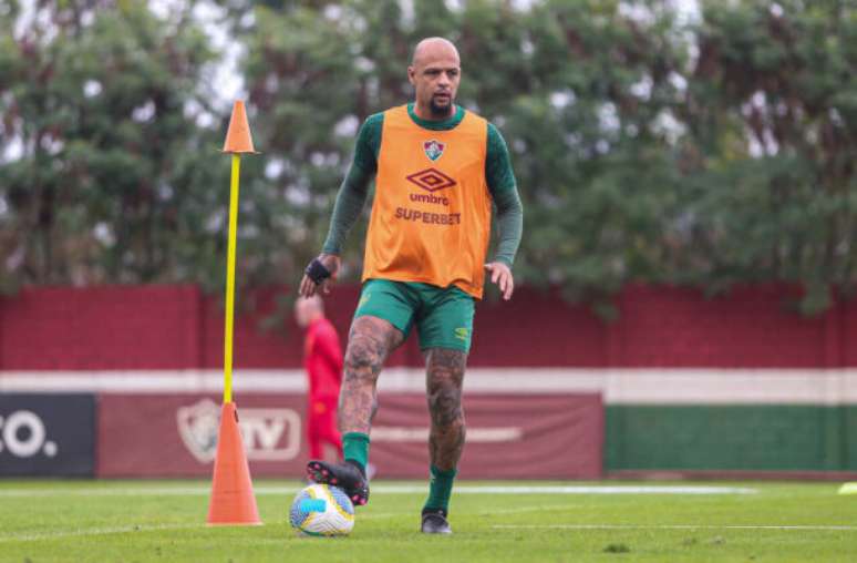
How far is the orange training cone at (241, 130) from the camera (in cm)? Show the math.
Endpoints: (236, 99), (248, 153)
Actual size ≈ 30.1 cm
Apparent size = sqrt((248 - 236)^2 + (153 - 99)^2) = 55 px
Focal length ≈ 3370 px
Depth = focal length * actual size / apparent size = 3370 * 30.1 / 55 = 1844.3 cm
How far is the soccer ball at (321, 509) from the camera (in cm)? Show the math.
Endpoints: (288, 511), (355, 511)
Actual size ≈ 28.5 cm
Apparent size = 355 - 288 = 67 px
Depth = focal length * actual size / apparent size = 3370 * 28.5 / 67 = 1433.5 cm
